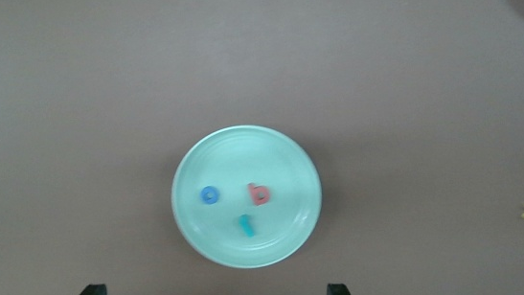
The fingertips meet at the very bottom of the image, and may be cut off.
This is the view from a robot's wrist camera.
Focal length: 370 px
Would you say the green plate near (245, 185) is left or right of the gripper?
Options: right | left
right
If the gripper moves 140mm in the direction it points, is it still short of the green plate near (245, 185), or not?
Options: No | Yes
Yes
